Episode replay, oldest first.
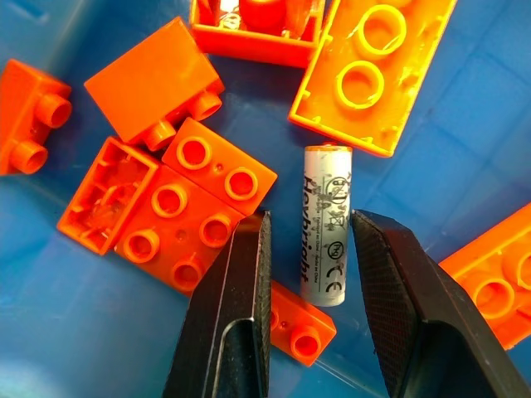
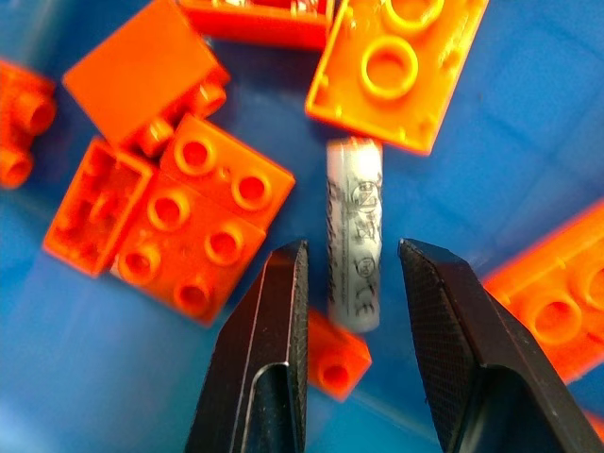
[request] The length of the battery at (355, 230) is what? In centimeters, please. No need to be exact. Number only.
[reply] 5
